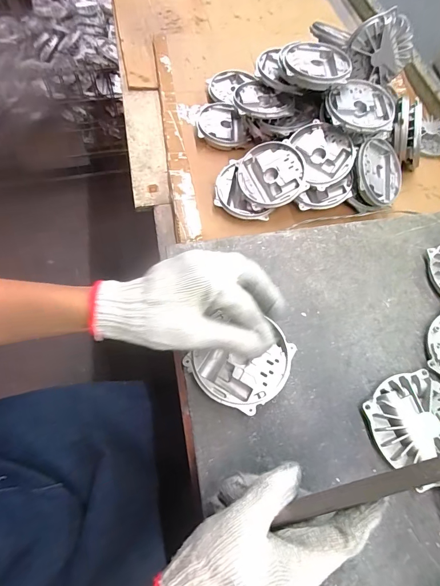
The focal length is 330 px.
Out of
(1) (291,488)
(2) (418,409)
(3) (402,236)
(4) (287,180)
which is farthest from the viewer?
(4) (287,180)

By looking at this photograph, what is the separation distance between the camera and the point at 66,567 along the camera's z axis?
37.0 cm

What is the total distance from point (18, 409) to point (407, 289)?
0.541 metres

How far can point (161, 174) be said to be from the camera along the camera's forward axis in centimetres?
60.1

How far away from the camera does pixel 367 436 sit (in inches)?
14.05

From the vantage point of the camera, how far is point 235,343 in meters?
0.292

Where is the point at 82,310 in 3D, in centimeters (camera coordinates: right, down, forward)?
(-12.4, 1.6, 29.7)

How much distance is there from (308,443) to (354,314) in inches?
6.62

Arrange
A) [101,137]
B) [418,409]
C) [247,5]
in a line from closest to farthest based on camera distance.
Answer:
[418,409]
[247,5]
[101,137]

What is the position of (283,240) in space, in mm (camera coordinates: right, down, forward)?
(89, -74, 464)

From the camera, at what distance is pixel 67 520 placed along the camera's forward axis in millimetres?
390

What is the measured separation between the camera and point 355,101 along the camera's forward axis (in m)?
0.546

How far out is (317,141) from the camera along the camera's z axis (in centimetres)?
55.2

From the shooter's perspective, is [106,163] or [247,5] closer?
[247,5]

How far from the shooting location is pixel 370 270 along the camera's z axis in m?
0.453

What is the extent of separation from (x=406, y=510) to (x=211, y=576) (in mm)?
211

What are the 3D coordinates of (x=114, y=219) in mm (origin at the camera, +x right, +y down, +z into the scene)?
(-485, -338, 1522)

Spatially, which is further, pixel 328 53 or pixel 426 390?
pixel 328 53

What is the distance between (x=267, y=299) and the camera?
31.7cm

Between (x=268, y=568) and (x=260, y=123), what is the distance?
0.607m

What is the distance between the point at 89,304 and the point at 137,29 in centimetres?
83.1

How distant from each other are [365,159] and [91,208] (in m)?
1.275

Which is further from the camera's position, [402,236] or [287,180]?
[287,180]
